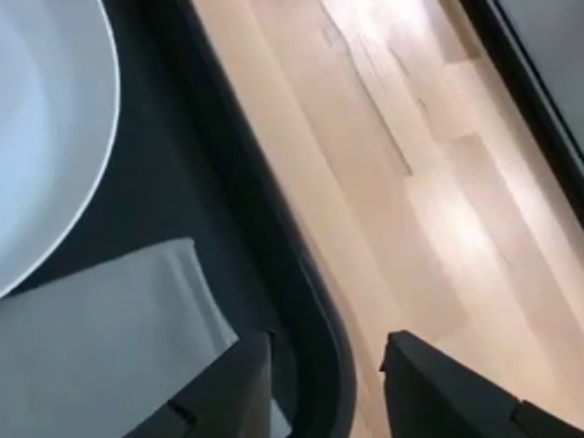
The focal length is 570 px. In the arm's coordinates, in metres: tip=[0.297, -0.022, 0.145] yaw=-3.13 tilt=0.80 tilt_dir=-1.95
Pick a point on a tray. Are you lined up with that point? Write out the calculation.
Tray: pixel (316, 363)
Spot straight below the gripper: (179, 428)
Offset right in the picture ~ 0.064 m
Offset up in the picture ~ 0.032 m
Picture right, in the arm's axes = (cos(yaw), sin(yaw)) = (cos(-3.13), sin(-3.13)) = (-1.000, -0.012)
Picture up, in the arm's axes = (-sin(yaw), cos(yaw)) = (0.012, -1.000)
Move = offset right * picture right + offset up * picture up = 0.064 * (-1.000, -0.012) + 0.032 * (0.012, -1.000) = (-0.064, -0.033) m
Target = tip + move = (0.297, -0.022) + (-0.064, -0.033) = (0.233, -0.055) m
Distance to move = sqrt((-0.064)**2 + (-0.033)**2) = 0.072 m
Lined up (within 0.02 m)? 0.072 >= 0.02, so no
